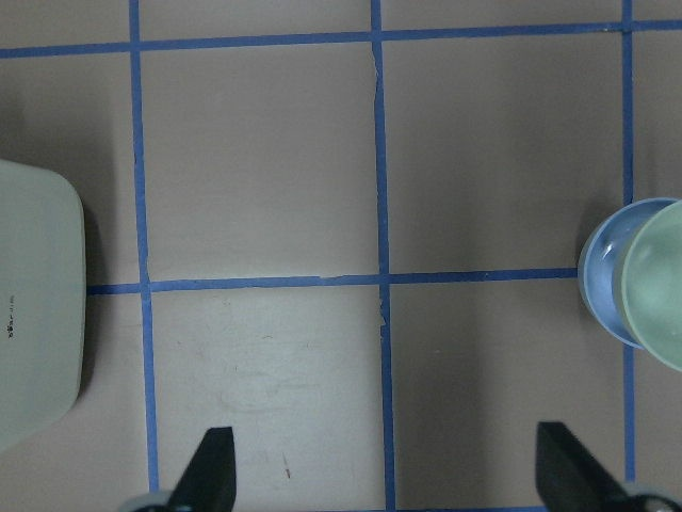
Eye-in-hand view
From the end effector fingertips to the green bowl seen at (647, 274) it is 419 millimetres.
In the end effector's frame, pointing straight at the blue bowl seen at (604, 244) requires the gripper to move up.
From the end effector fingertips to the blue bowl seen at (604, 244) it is 364 millimetres.
